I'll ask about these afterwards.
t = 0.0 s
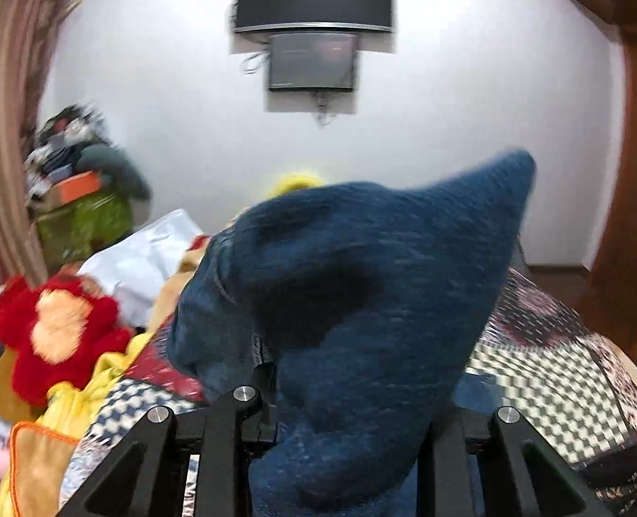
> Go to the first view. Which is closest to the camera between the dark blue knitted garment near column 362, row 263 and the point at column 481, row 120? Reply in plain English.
Should be the dark blue knitted garment near column 362, row 263.
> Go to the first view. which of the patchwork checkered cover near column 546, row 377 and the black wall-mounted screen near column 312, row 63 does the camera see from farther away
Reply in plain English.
The black wall-mounted screen is the more distant one.
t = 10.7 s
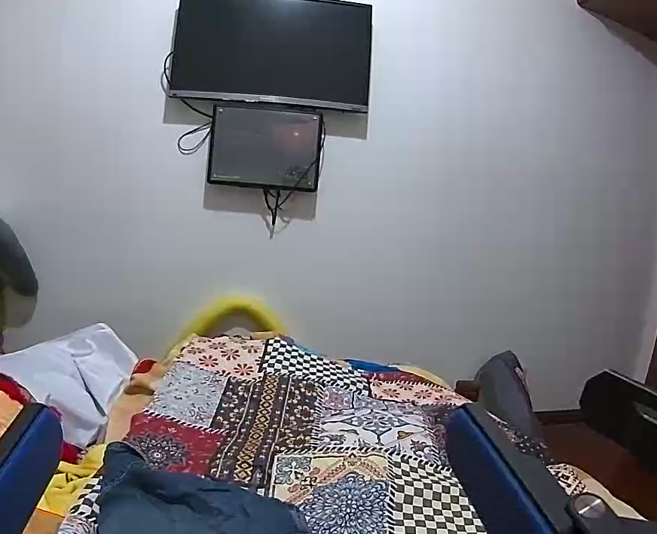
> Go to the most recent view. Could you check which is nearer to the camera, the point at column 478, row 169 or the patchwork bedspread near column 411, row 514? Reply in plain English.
Closer: the patchwork bedspread near column 411, row 514
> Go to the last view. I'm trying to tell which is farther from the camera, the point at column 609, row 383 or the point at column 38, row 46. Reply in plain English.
The point at column 38, row 46 lies farther out.
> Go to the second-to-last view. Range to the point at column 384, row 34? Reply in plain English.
Roughly 105.0 cm from the viewpoint.
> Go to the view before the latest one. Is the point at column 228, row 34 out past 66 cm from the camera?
yep
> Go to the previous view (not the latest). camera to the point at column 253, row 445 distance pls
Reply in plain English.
Approximately 6.4 cm.
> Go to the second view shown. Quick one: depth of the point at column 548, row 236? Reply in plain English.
About 193.3 cm from the camera.
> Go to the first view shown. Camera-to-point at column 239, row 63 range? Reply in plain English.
Roughly 113.7 cm.
